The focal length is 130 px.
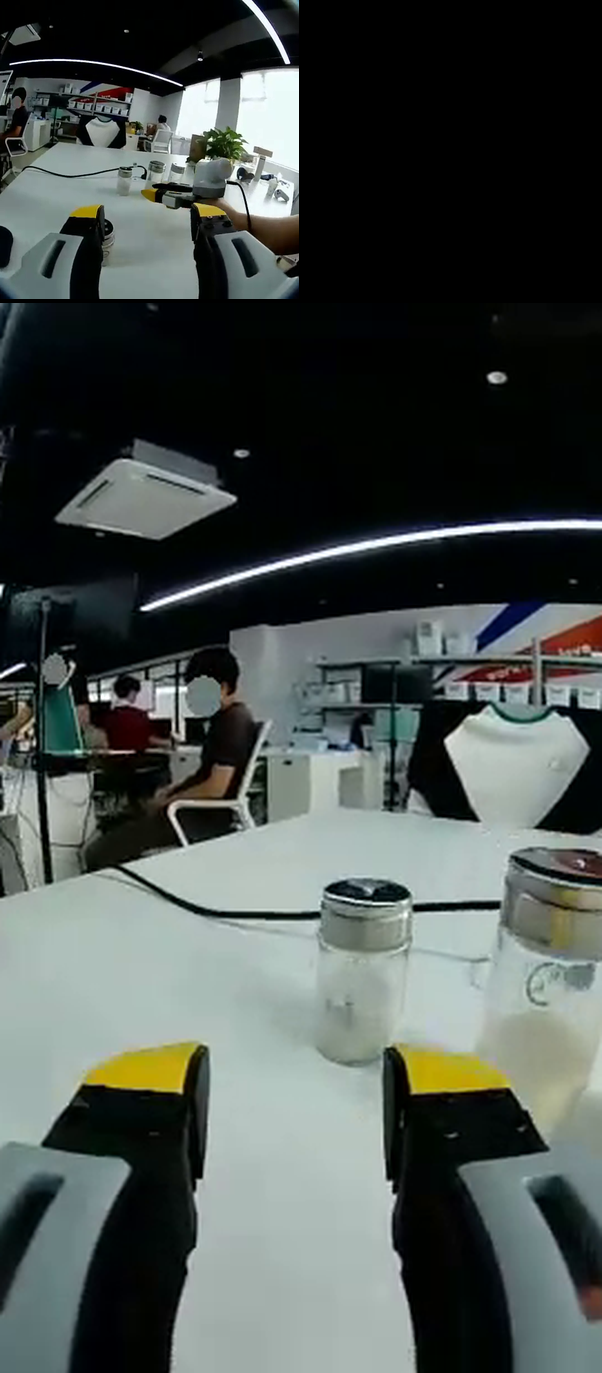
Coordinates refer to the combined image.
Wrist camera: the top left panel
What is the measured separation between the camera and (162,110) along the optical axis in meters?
5.599

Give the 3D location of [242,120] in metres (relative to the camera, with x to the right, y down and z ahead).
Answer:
(1.961, -0.590, 2.202)

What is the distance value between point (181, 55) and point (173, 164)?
3139mm

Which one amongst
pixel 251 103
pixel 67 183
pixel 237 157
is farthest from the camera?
pixel 251 103

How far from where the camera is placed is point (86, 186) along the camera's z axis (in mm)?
411

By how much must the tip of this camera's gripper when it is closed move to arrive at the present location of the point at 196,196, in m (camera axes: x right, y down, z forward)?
(0.093, 0.041, 0.103)

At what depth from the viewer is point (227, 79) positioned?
2477 millimetres

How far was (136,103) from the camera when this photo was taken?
524.6 centimetres

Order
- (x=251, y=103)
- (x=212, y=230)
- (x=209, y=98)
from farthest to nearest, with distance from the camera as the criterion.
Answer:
(x=209, y=98)
(x=251, y=103)
(x=212, y=230)

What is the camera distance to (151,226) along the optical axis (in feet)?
0.953

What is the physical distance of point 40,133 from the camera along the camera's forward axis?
8.380ft

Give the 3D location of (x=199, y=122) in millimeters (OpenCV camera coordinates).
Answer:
(1426, -777, 3527)

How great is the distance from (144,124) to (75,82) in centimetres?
352.9

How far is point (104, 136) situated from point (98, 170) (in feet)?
2.152

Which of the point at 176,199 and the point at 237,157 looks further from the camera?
the point at 237,157

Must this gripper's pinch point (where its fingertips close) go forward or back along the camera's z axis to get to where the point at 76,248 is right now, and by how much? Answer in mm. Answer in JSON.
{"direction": "back", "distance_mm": 78}

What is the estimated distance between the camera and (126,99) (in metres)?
5.016

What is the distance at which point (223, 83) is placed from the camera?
2.606 meters

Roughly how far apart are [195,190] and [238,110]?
2886 mm

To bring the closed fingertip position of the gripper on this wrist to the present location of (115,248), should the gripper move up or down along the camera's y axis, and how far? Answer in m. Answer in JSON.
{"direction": "down", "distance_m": 0.147}

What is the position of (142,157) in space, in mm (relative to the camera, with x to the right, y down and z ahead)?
(-50, 64, 992)

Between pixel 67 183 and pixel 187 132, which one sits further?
pixel 187 132

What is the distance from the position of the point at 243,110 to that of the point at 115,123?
2.583 metres

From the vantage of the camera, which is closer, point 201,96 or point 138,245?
point 138,245

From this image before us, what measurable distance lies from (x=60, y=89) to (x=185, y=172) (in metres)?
5.620

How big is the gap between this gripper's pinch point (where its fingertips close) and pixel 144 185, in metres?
0.415

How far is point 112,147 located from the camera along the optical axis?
1173 millimetres
